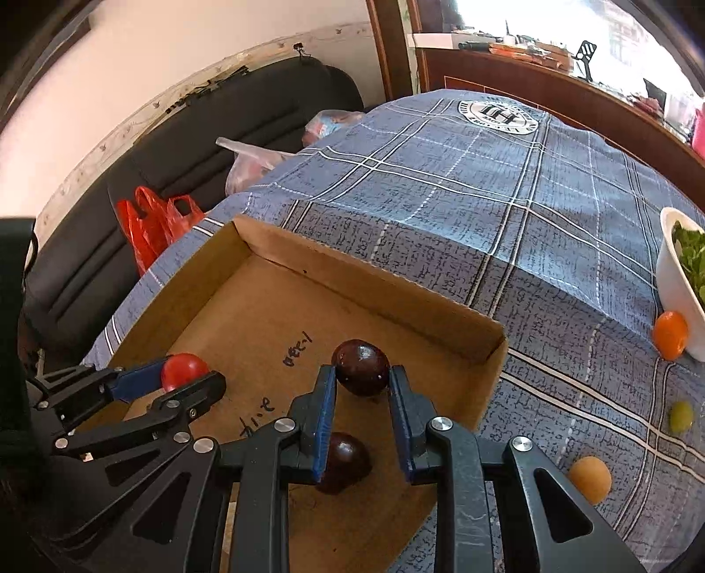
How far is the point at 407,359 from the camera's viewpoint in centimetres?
14.2

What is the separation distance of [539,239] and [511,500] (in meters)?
0.18

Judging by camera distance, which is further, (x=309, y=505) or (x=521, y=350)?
(x=521, y=350)

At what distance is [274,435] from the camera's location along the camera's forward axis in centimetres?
7.1

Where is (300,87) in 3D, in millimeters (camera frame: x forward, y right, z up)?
(769, -224, 815)

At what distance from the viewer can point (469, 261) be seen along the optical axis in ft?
0.51

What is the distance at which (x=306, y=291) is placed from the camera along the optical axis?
0.18 m

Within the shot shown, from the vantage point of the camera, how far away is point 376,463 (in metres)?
0.12

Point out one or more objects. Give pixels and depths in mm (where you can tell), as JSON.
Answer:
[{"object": "cloth", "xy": [551, 294], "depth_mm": 135}, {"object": "tan round fruit", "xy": [589, 473]}, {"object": "dark plum", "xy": [361, 367], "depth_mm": 117}, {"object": "orange fruit", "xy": [670, 335]}]

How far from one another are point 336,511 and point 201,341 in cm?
14.4

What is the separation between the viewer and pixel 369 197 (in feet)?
0.74

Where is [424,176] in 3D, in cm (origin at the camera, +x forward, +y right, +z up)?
(23.3, 6.1, 12.0)

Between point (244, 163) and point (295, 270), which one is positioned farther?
point (244, 163)

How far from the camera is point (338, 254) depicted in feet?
0.47

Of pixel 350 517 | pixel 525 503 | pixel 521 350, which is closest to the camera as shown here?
pixel 525 503

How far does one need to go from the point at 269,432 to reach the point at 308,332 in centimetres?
9.1

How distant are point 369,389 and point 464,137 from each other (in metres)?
0.31

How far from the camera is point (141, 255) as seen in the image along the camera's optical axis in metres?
0.68
